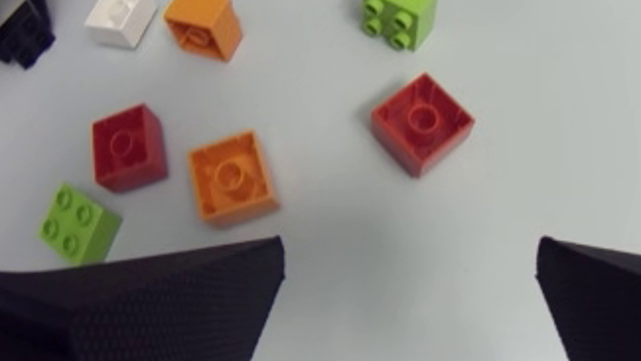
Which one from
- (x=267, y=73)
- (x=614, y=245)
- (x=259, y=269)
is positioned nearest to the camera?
(x=259, y=269)

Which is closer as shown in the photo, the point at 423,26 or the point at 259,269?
the point at 259,269

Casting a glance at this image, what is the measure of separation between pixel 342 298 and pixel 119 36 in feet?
0.602

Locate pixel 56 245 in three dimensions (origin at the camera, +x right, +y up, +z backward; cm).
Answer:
(-13.0, -3.4, -18.9)

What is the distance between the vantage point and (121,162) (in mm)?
203

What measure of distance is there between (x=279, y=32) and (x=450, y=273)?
0.493 feet

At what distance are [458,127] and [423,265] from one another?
6.2cm

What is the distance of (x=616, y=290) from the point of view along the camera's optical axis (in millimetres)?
65

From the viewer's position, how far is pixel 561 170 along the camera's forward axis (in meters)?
0.189

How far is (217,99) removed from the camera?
8.79 inches

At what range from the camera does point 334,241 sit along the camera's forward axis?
0.636ft

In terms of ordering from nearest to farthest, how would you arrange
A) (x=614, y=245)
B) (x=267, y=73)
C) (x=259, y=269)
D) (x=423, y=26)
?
(x=259, y=269), (x=614, y=245), (x=423, y=26), (x=267, y=73)

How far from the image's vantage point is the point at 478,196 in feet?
0.627

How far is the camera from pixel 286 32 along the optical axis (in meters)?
0.231

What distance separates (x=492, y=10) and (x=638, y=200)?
0.425ft

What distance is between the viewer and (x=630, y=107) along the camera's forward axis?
0.193 meters

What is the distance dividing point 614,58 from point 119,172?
10.31 inches

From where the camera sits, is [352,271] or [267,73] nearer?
[352,271]

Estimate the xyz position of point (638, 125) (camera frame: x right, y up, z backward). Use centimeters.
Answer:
(16.3, 2.6, -18.9)

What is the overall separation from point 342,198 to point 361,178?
0.013 metres

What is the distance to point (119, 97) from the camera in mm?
233

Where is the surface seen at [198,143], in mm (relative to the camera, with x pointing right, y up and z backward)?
(-61, 17, -217)
